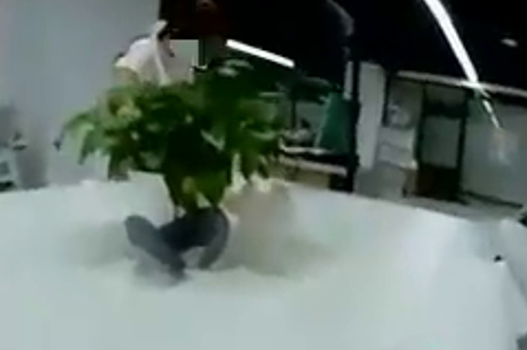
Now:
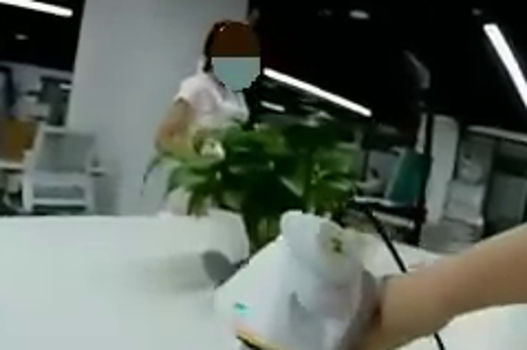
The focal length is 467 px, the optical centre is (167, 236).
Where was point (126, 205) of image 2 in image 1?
[50, 176]
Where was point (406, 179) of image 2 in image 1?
[334, 126]
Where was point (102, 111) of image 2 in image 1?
[20, 82]
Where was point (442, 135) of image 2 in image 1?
[369, 82]
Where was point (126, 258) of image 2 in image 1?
[49, 231]
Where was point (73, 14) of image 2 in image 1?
out of view
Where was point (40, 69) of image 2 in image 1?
out of view
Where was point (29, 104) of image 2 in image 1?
out of view
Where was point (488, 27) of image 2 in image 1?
out of view
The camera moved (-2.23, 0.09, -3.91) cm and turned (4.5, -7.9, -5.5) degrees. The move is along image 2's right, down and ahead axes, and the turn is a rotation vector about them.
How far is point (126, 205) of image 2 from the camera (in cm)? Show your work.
Same point in image 1: (50, 176)
Lens distortion: small
Corrected for the turn = (50, 176) rotated by (-4.5, 7.9, 5.5) degrees = (121, 206)
Parallax in x = 121 - 126 = -5 px, too small to triangulate
Depth by eye ≈ 302.1 cm
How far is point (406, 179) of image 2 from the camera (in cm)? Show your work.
Same point in image 1: (334, 126)
Lens distortion: too large to triangulate
Depth by eye ≈ 173.6 cm
